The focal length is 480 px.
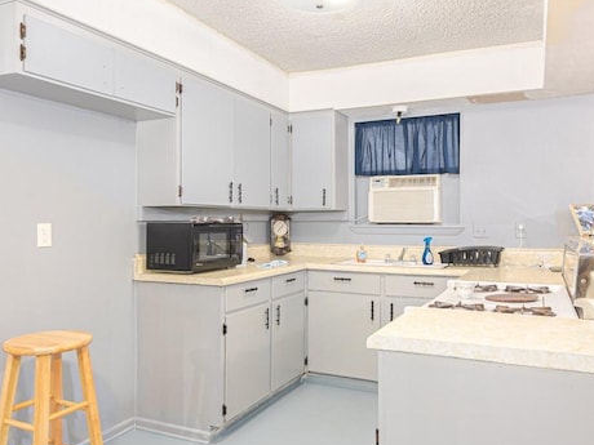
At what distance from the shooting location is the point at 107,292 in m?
2.80

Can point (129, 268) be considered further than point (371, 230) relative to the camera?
No

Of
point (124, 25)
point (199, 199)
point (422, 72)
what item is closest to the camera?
point (124, 25)

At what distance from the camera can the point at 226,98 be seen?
331 cm

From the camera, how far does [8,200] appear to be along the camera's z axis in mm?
2278

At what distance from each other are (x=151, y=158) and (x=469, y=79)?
7.47 ft

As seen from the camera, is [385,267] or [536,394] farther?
[385,267]

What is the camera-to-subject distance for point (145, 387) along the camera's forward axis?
9.61 feet

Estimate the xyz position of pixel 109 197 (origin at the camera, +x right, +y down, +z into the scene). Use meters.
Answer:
(-1.06, -0.14, 2.80)

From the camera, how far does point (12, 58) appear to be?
2.03m

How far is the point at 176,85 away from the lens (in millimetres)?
2867

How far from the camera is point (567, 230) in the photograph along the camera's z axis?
3.39 m

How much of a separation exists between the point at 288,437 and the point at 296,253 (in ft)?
6.23

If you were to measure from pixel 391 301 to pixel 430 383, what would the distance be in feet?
7.61

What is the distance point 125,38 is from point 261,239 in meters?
2.12

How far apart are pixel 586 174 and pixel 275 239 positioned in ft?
8.06

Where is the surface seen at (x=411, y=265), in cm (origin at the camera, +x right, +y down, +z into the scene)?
(88, 33, 366)

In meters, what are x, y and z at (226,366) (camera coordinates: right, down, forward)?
(-0.40, 0.83, 2.77)

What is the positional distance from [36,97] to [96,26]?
0.44 metres

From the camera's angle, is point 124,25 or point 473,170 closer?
point 124,25

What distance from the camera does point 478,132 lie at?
3707mm

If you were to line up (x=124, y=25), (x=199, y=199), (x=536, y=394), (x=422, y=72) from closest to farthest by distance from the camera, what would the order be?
(x=536, y=394), (x=124, y=25), (x=199, y=199), (x=422, y=72)

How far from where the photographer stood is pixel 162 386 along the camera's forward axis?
2874mm
